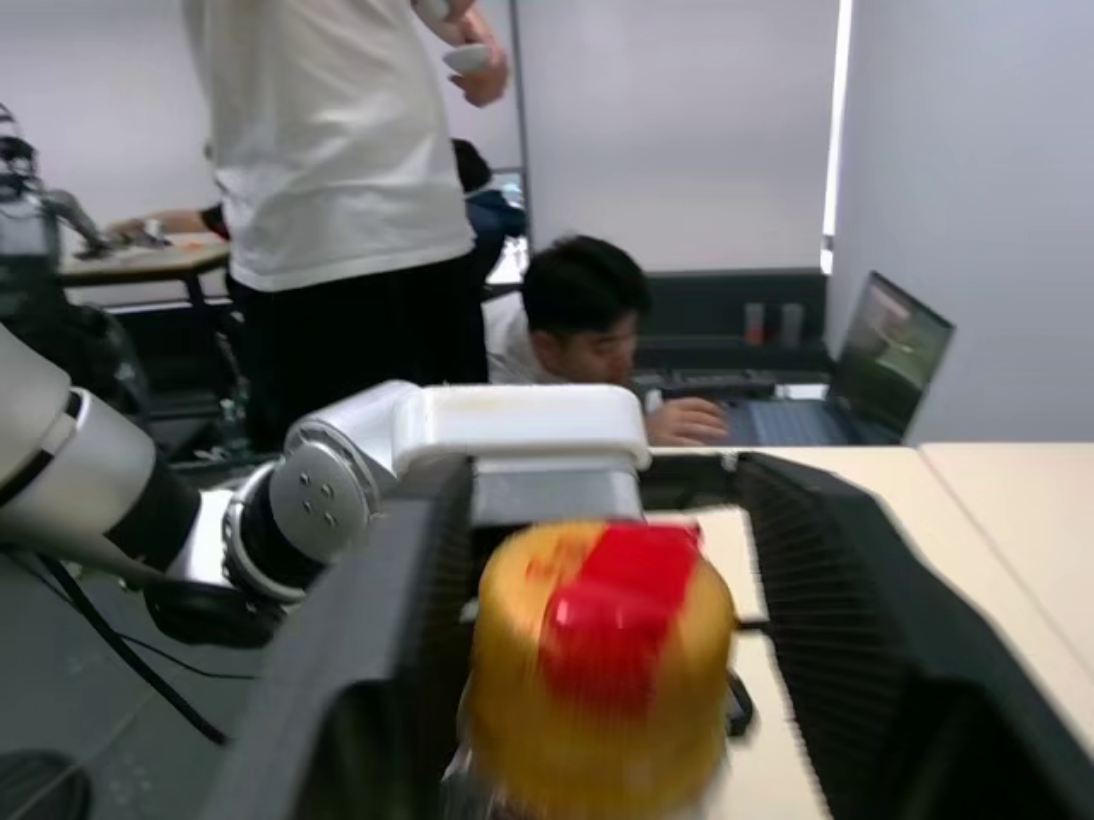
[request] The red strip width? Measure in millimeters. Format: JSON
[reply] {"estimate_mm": 13}
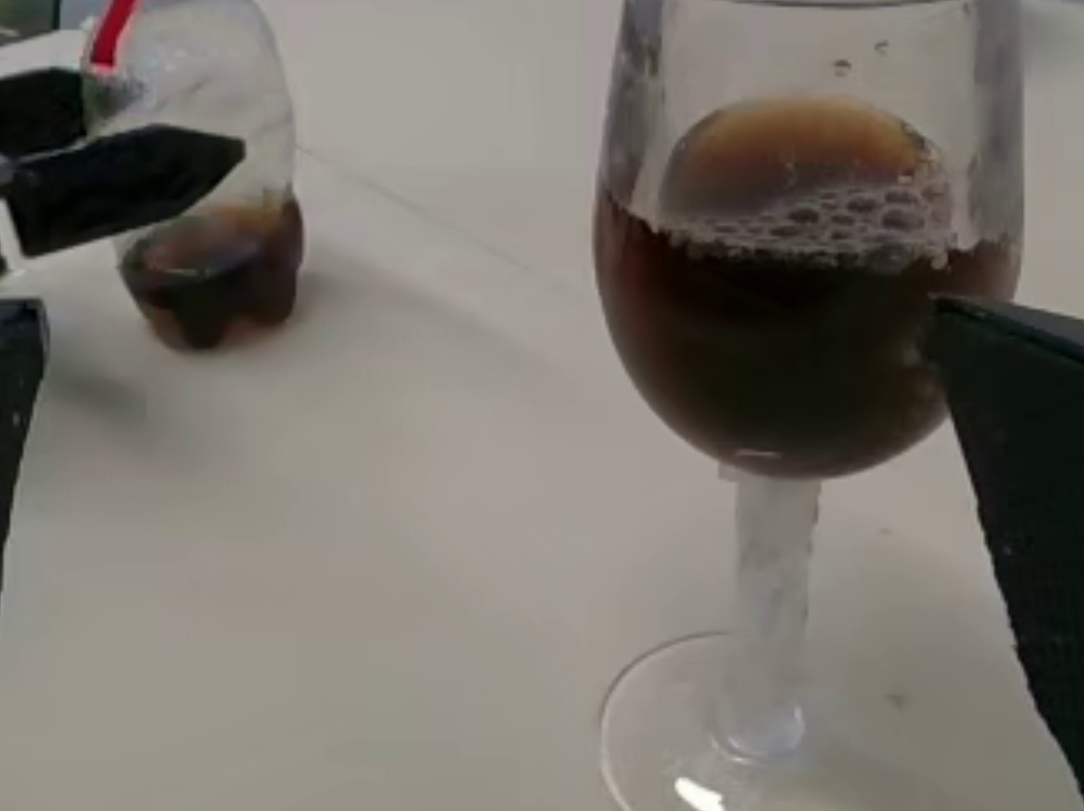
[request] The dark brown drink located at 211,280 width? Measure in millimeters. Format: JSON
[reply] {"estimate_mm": 57}
